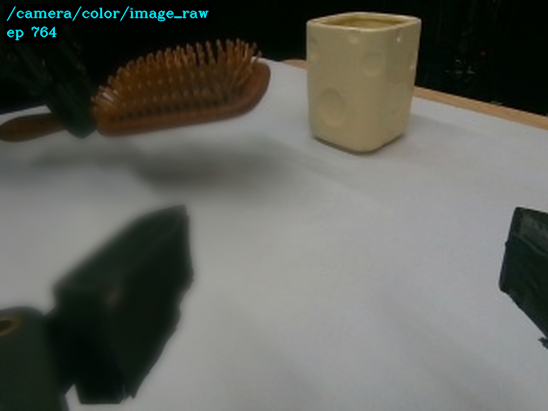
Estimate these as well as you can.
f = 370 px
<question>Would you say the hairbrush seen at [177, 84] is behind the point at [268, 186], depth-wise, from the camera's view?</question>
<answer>No</answer>
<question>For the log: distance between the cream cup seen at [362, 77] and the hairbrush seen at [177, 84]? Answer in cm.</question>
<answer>Best guess: 14.4 cm.</answer>
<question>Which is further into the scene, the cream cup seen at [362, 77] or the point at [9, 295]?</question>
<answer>the cream cup seen at [362, 77]</answer>
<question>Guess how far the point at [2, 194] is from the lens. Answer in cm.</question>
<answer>Roughly 33.5 cm from the viewpoint.</answer>
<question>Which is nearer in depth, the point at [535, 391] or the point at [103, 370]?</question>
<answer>The point at [103, 370] is in front.</answer>
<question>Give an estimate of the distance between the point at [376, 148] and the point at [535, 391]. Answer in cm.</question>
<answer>Around 23.1 cm.</answer>
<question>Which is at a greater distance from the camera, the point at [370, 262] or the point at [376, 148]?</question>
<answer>The point at [376, 148] is farther.</answer>
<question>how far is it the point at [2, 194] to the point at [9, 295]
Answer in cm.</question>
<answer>About 14.2 cm apart.</answer>
